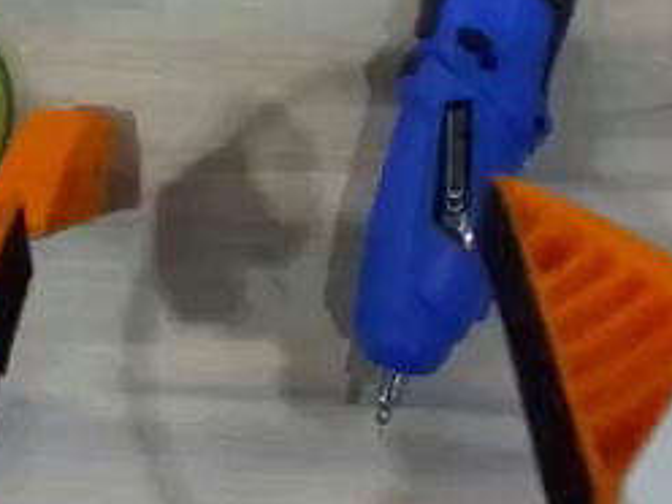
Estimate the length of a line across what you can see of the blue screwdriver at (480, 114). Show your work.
Real size ≈ 5.3 cm
Edges: (399, 98), (548, 128)
Size in pixels = sqrt((548 - 399)^2 + (128 - 98)^2) = 152 px
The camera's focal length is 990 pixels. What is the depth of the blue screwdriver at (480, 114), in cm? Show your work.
Depth = focal length * real size / size in pixels = 990 * 5.3 / 152 = 34.5 cm
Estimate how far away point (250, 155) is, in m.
0.38
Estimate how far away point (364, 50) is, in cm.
37.5
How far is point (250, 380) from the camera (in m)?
0.38
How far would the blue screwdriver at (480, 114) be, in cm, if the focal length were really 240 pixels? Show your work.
Depth = focal length * real size / size in pixels = 240 * 5.3 / 152 = 8.4 cm
